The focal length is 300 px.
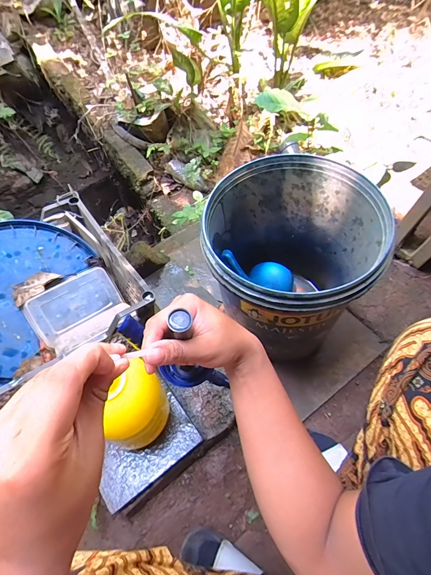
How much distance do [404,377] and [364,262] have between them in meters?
0.30

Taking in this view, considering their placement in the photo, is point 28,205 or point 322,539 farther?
point 28,205

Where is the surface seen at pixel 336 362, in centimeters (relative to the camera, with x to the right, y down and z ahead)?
(28.6, 17.6, 71.9)

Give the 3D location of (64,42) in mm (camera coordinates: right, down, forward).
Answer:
(-905, -1470, 1829)

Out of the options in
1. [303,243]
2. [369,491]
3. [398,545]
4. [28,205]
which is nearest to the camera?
[398,545]

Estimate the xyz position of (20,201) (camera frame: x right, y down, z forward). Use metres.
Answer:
(-1.339, -0.587, 2.095)

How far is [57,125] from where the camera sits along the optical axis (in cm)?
202.0

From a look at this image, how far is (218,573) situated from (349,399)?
1.394ft

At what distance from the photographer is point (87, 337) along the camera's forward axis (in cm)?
52.4

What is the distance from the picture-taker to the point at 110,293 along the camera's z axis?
0.60 meters

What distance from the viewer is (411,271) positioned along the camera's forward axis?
835mm

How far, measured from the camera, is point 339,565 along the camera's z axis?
30.1 cm

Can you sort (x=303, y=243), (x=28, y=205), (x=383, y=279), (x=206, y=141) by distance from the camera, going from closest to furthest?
(x=303, y=243)
(x=383, y=279)
(x=206, y=141)
(x=28, y=205)

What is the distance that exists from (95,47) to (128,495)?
2278 millimetres

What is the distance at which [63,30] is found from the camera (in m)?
1.80

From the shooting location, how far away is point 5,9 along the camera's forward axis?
1.67 meters

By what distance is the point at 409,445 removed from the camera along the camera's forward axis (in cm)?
30.1

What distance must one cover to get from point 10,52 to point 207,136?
1.20 metres

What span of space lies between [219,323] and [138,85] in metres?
2.00

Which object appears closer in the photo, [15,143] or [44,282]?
[44,282]

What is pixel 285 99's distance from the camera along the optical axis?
1.05 m

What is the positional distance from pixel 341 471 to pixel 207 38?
6.190 ft

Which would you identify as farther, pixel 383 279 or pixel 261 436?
pixel 383 279
